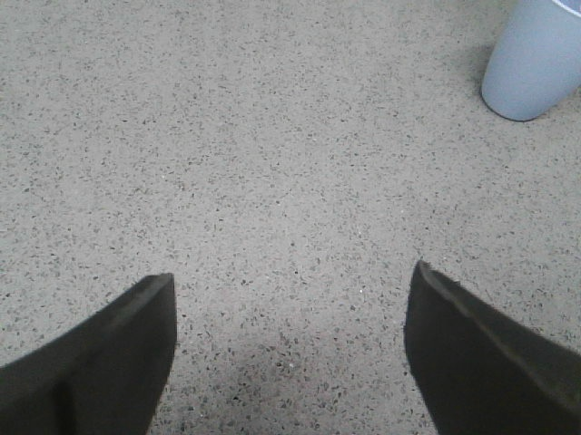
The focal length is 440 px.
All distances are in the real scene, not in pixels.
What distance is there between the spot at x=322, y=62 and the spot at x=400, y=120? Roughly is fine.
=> The spot at x=322, y=62 and the spot at x=400, y=120 sit about 3 in from each other.
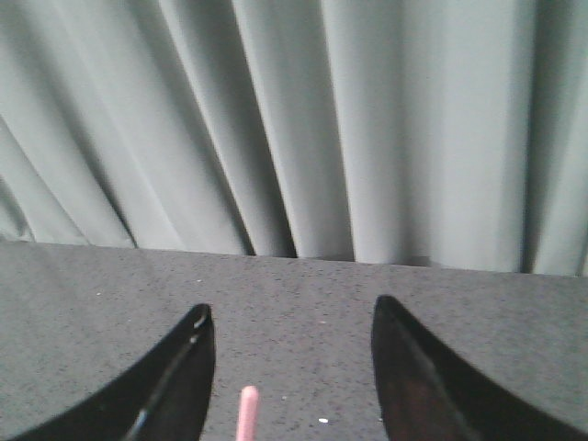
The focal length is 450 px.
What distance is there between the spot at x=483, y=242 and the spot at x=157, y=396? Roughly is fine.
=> The spot at x=483, y=242 and the spot at x=157, y=396 sit about 19 in from each other.
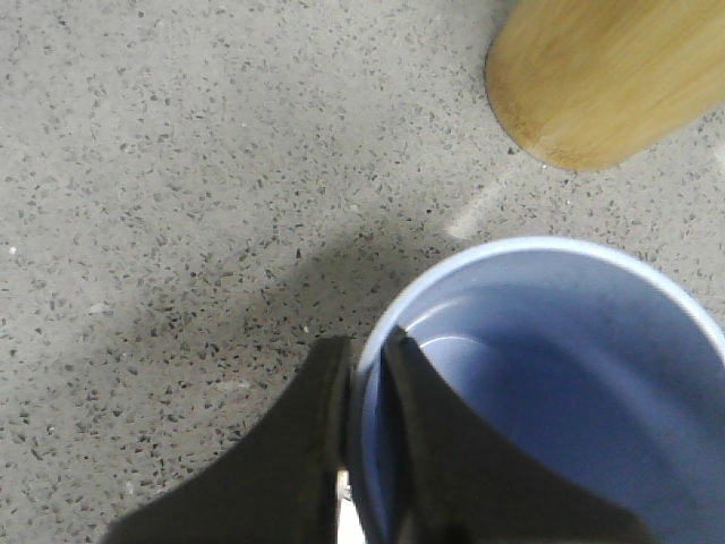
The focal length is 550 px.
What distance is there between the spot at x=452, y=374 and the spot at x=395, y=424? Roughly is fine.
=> The spot at x=452, y=374 and the spot at x=395, y=424 sit about 4 in from each other.
